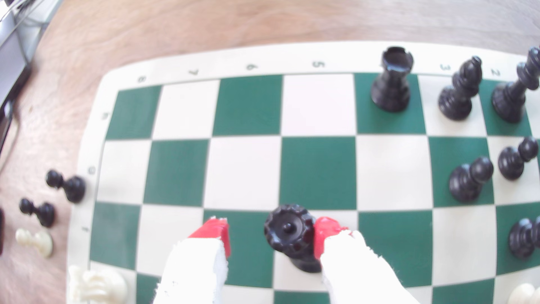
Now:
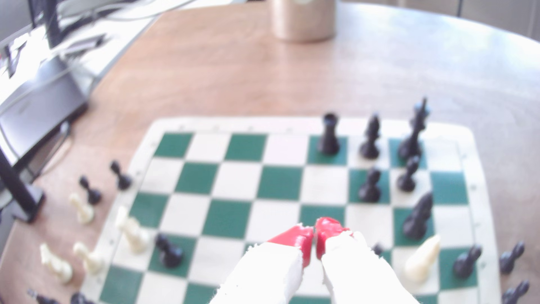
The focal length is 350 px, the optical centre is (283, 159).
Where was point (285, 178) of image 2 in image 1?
[324, 160]
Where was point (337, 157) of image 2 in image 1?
[406, 117]
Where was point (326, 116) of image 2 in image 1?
[387, 55]
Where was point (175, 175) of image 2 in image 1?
[142, 169]
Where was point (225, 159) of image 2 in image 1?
[216, 131]
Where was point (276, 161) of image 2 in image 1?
[303, 130]
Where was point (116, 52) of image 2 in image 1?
out of view
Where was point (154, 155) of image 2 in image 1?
[108, 136]
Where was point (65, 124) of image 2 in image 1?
[8, 105]
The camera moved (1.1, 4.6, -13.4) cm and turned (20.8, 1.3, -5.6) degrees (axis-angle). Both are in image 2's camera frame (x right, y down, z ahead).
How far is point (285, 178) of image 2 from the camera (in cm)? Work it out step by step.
In image 1: (324, 160)
Lens distortion: small
With the camera's turn undone = (324, 160) rotated by (-20.8, -1.3, 5.6) degrees = (312, 297)
Shift in y = 297 − 178 = 119 px
Pixels from centre = 297 − 159 = 138 px
Depth = (focal length × move down − pixels from centre × move ahead) ÷ shift = (350 × 4.6 − 138 × (-13.4)) ÷ 119 = (1610 − (-1849.2)) ÷ 119 = 3459.2 ÷ 119 = 29.1 cm
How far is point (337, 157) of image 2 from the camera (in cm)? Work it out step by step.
In image 1: (406, 117)
Lens distortion: too large to triangulate
Depth ≈ 30.2 cm
